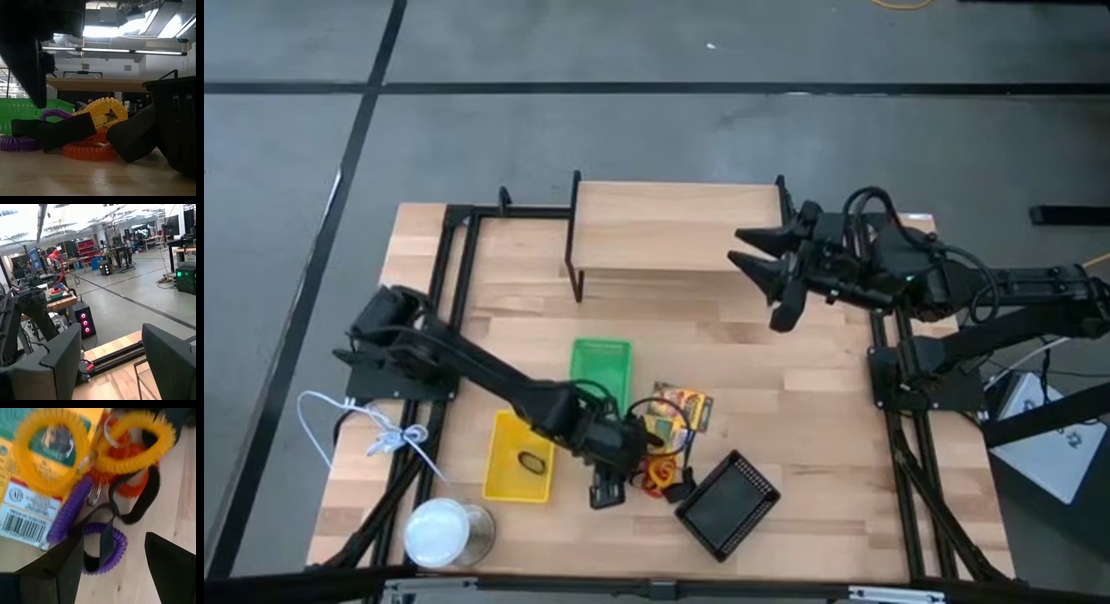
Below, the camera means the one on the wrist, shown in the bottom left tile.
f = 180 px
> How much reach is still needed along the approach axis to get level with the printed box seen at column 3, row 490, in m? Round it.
0.02
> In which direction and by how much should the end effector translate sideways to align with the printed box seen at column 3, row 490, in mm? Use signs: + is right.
-73
